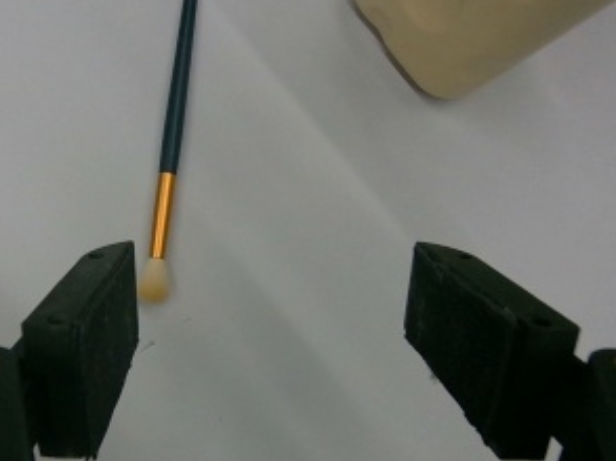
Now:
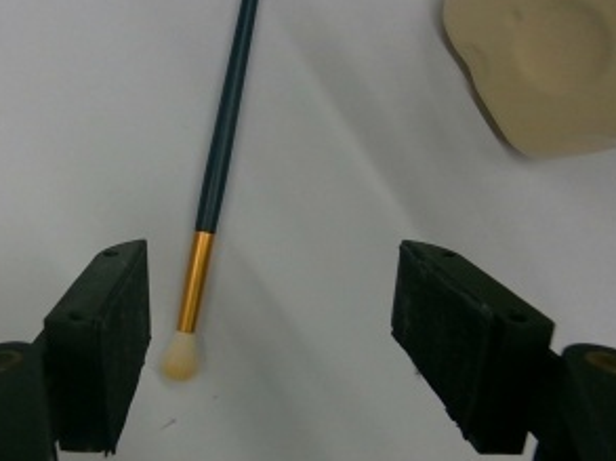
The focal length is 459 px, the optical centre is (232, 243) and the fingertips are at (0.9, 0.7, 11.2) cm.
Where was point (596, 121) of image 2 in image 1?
[473, 47]
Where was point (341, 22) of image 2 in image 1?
[269, 3]
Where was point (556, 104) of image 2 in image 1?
[443, 41]
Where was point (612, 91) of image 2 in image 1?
[477, 18]
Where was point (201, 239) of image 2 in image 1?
[165, 180]
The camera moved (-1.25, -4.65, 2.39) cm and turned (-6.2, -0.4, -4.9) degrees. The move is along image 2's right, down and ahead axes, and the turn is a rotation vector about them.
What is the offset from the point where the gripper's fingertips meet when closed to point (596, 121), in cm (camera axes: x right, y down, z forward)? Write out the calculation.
Same point in image 1: (473, 47)
Lens distortion: small
With the camera's turn undone = (473, 47) rotated by (6.2, 0.4, 4.9) degrees = (509, 8)
Disparity in y = 8 − 121 = -113 px
Pixels from centre = 8 − 243 = -235 px
Depth = (focal length × move down − pixels from centre × move ahead) / disparity = (459 × (-4.65) − (-235) × 2.39) / (-113) = (-2134.35 − (-561.65)) / (-113) = -1572.7 / (-113) = 13.9 cm
Right of the camera ≈ 11.2 cm
Down from the camera ≈ -3.7 cm
From the fingertips = (right, down, depth) − fingertips = (11.2, -3.7, 13.9) − (0.9, 0.7, 11.2) = (10.3, -4.4, 2.7) cm
Between the fingers? no
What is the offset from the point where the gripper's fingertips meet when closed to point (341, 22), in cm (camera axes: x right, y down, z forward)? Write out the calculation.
Same point in image 1: (269, 3)
Lens distortion: small
With the camera's turn undone = (269, 3) rotated by (6.2, 0.4, 4.9) degrees = (299, -60)
Disparity in y = -60 − 22 = -82 px
Pixels from centre = -60 − 243 = -303 px
Depth = (focal length × move down − pixels from centre × move ahead) / disparity = (459 × (-4.65) − (-303) × 2.39) / (-82) = (-2134.35 − (-724.17)) / (-82) = -1410.18 / (-82) = 17.2 cm
Right of the camera = (x − centre x) × depth / focal length = (341 − 232) × 17.2 / 459 = 4.1 cm
Down from the camera = (y − centre y) × depth / focal length = (22 − 243) × 17.2 / 459 = -8.3 cm
From the fingertips = (right, down, depth) − fingertips = (4.1, -8.3, 17.2) − (0.9, 0.7, 11.2) = (3.2, -9.0, 6.0) cm
Between the fingers? no
